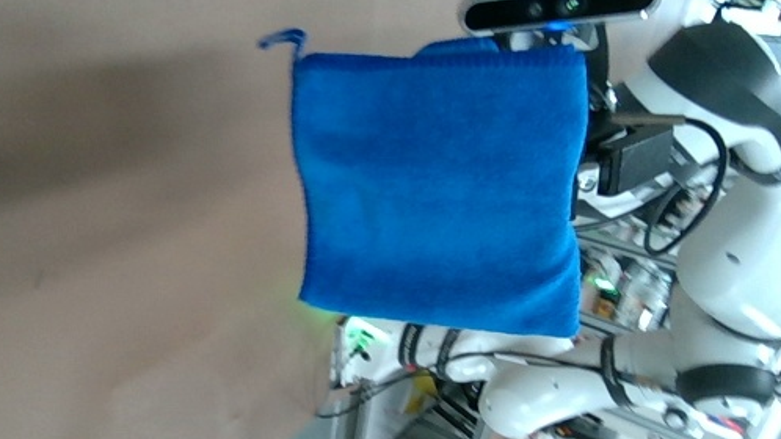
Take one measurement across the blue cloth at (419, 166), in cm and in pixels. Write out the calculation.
Physical span ≈ 13.7 cm
Edges: (412, 322), (426, 49)
Span in the image = √((426 − 412)² + (322 − 49)²) = 273 px
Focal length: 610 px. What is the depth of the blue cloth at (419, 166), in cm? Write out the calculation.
Distance = focal length × physical span / span in the image = 610 × 13.7 / 273 = 30.6 cm
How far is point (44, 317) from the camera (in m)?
0.619
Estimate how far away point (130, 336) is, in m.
0.728
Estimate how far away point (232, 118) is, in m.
0.738
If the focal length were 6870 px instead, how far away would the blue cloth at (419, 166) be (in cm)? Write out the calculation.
Distance = focal length × physical span / span in the image = 6870 × 13.7 / 273 = 344.8 cm
